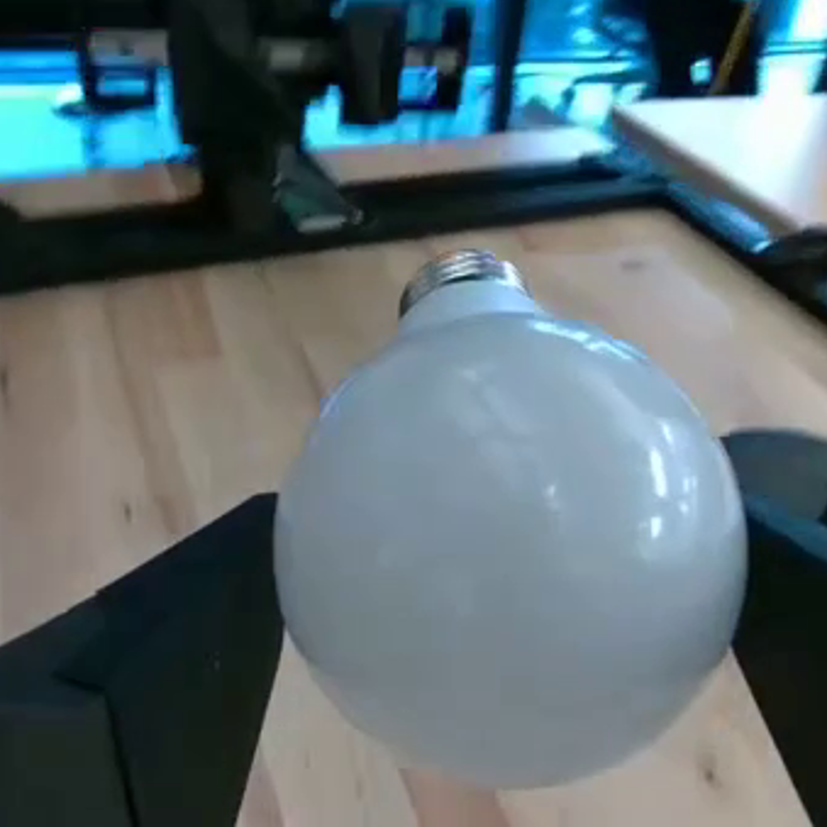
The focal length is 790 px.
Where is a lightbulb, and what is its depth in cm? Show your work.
Position in the image: (496, 572)
Edges: (320, 413), (703, 683)
Size in pixels = √((703 - 320)² + (683 - 413)²) = 469 px
True size ≈ 5.2 cm
Distance = focal length × true size / size in pixels = 790 × 5.2 / 469 = 8.8 cm
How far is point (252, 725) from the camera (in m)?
0.089
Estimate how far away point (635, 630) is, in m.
0.081
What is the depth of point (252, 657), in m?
0.088
